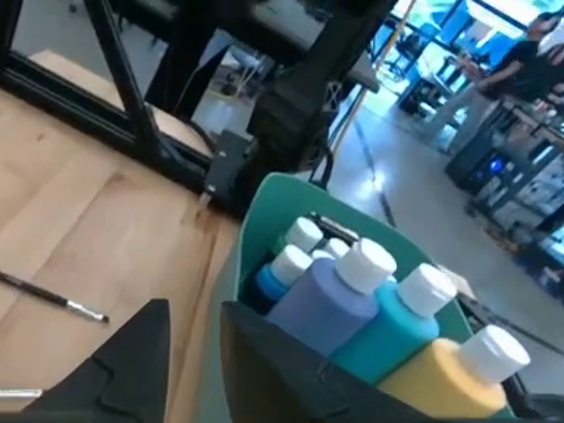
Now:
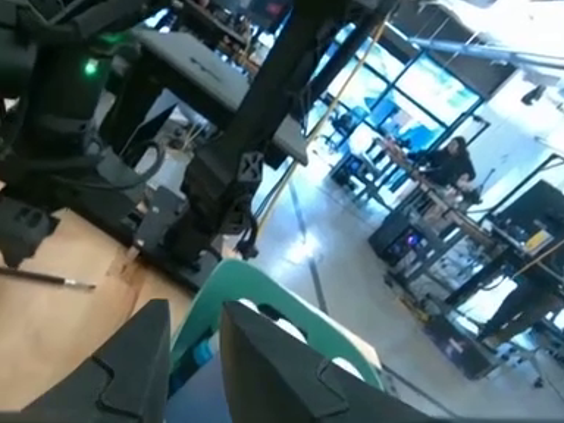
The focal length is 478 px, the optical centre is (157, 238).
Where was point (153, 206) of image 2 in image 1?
[219, 151]
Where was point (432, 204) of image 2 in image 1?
[518, 123]
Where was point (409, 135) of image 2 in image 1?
[487, 49]
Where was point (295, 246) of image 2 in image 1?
[365, 183]
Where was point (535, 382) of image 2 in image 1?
out of view
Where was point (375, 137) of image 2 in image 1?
[447, 56]
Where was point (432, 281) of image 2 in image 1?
[521, 207]
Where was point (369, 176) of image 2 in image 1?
[442, 101]
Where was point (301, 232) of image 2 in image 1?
[370, 168]
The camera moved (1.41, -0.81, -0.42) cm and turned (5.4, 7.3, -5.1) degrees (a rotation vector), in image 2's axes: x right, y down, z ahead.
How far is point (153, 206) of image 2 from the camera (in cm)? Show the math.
In image 1: (219, 151)
Lens distortion: small
Corrected for the turn = (219, 151) rotated by (-5.4, -7.3, 5.1) degrees = (163, 200)
Disparity in x = 163 − 153 = 10 px
Pixels from centre = 163 − 157 = 6 px
Depth = (focal length × move right − pixels from centre × move ahead) ÷ disparity = (478 × 1.41 − 6 × (-0.42)) ÷ 10 = (673.98 − (-2.52)) ÷ 10 = 676.5 ÷ 10 = 67.7 cm
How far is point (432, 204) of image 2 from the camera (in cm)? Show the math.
In image 1: (518, 123)
Lens distortion: small
Corrected for the turn = (518, 123) rotated by (-5.4, -7.3, 5.1) degrees = (432, 204)
Disparity in x = 432 − 432 = 0 px, too small to triangulate
Depth by eye ≈ 456.6 cm
